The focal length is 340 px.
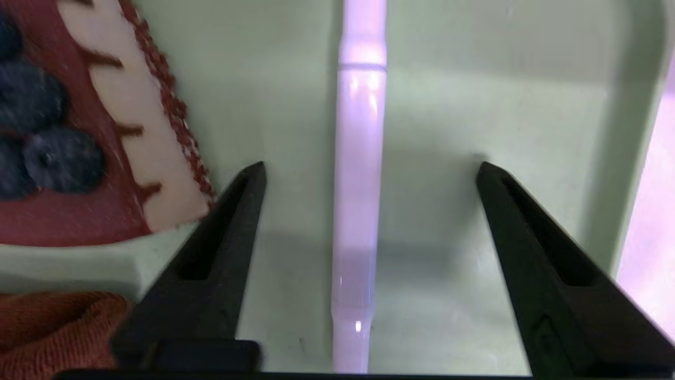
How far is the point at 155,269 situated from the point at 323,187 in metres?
0.08

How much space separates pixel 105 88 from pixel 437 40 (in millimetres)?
104

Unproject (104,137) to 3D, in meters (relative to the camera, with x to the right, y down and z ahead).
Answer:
(-0.057, -0.014, 0.082)

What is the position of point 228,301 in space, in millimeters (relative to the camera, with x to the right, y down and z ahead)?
(-28, 27, 85)

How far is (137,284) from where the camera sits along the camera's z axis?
0.14m

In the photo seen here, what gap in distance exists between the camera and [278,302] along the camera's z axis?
0.457ft

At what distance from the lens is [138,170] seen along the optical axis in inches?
3.42

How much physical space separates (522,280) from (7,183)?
129mm

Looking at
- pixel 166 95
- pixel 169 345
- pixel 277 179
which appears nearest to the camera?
pixel 169 345

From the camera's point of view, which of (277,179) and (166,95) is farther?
(277,179)

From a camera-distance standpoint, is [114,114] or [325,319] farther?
[325,319]

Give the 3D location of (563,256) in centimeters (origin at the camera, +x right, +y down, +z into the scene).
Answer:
(5.7, 1.6, 8.7)

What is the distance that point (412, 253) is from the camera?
13.4 centimetres

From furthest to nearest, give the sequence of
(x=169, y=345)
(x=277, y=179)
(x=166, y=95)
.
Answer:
(x=277, y=179) > (x=166, y=95) > (x=169, y=345)

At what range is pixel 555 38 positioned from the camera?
12.0 centimetres

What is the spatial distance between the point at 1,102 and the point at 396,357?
0.482 ft

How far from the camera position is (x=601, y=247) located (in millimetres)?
130

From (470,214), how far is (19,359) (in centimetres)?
15.2

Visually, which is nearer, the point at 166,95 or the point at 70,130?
the point at 70,130

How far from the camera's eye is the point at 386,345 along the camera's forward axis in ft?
0.46

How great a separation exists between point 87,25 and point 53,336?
94 mm

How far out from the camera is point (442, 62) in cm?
12.2

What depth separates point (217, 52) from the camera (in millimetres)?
125
